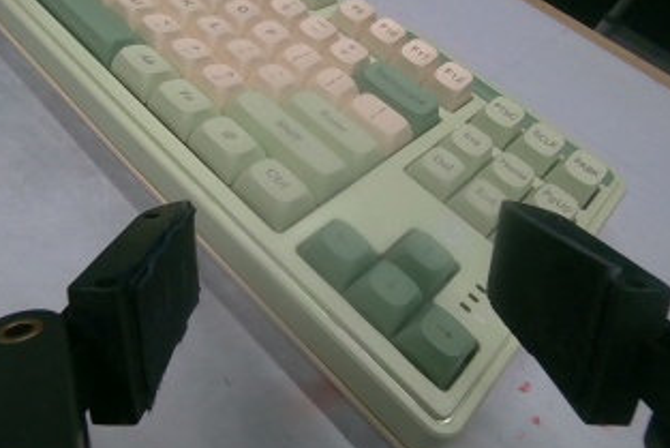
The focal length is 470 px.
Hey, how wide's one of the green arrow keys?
0.017m
